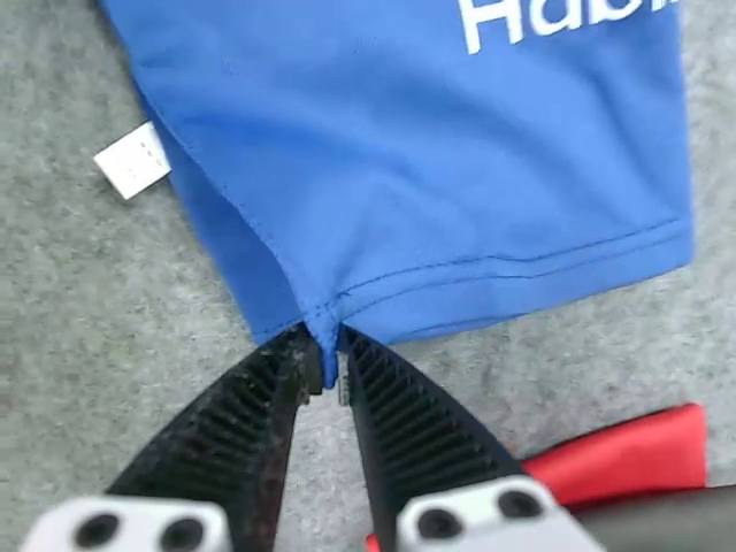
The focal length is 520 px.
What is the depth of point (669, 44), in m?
0.154
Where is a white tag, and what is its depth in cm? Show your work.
Location: (131, 159)
Endpoints: (108, 179), (161, 145)
Apparent size = sqrt((161 - 108)**2 + (179 - 145)**2) = 63 px
Real size ~ 1.7 cm
Distance from the camera = focal length * real size / apparent size = 520 * 1.7 / 63 = 14.0 cm
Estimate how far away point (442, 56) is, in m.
0.146
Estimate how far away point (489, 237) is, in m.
0.165
